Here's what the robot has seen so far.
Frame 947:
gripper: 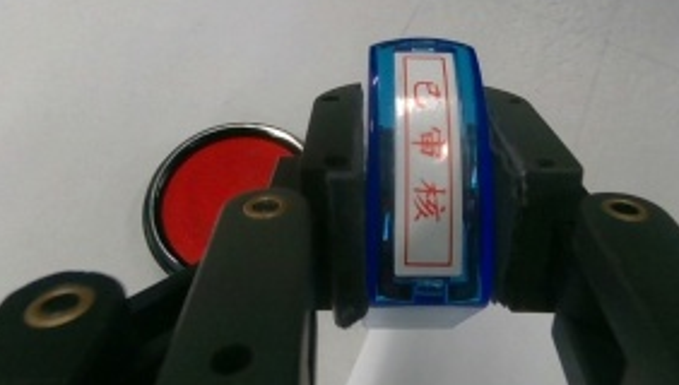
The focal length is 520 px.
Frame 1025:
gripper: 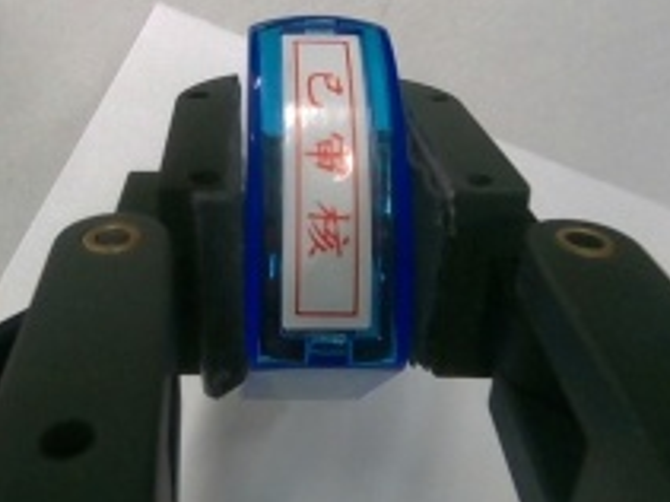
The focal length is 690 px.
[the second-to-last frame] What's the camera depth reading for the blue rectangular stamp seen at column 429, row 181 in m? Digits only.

0.095

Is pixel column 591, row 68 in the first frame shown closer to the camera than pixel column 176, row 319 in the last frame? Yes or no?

no

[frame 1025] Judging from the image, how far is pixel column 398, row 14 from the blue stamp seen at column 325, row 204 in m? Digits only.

0.096

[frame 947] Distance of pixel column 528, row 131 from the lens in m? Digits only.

0.095

